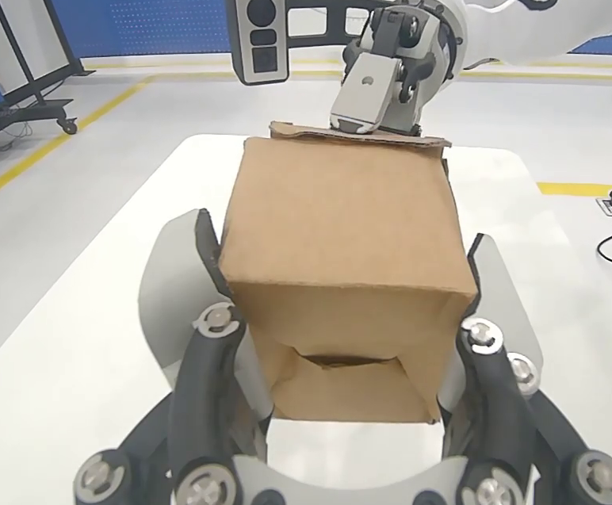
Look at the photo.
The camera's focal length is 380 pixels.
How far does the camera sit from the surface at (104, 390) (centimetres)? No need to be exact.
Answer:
34 centimetres.
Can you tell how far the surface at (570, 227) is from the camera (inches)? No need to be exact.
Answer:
53 inches.
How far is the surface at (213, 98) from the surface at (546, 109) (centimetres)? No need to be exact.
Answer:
219 centimetres.
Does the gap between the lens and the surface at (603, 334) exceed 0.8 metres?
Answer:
No.
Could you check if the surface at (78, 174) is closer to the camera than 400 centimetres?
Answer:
Yes.
